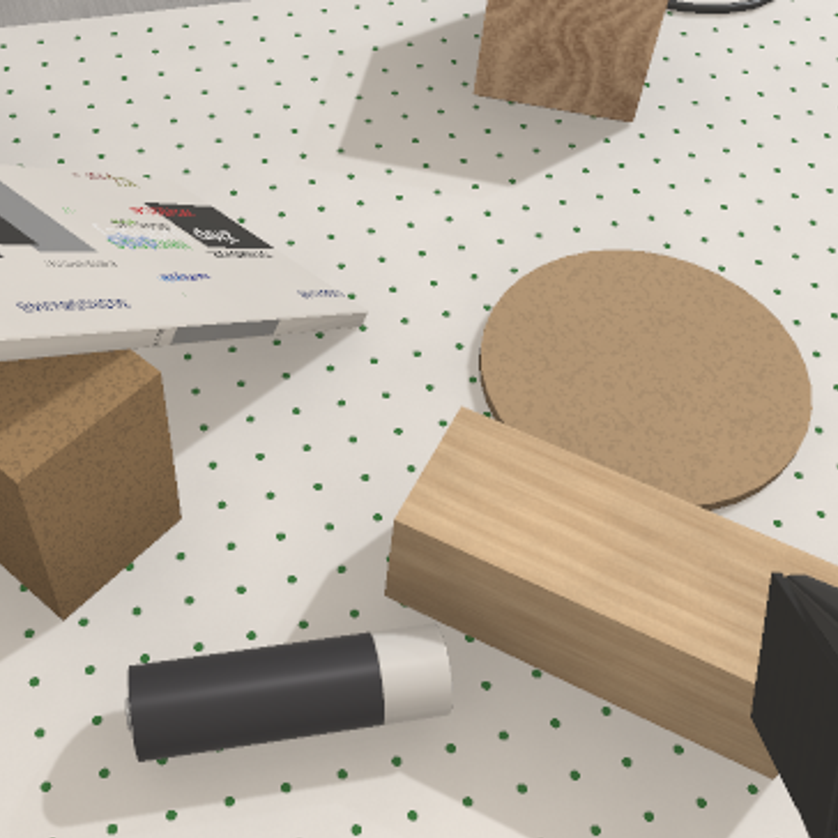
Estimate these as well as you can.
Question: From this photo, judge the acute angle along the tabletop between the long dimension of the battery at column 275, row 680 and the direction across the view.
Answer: 12 degrees

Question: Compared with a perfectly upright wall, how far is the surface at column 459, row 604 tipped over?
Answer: 0 degrees

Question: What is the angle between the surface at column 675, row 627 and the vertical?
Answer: 90 degrees

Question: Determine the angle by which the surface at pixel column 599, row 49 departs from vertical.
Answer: 0 degrees

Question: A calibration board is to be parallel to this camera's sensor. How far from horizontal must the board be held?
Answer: 38 degrees

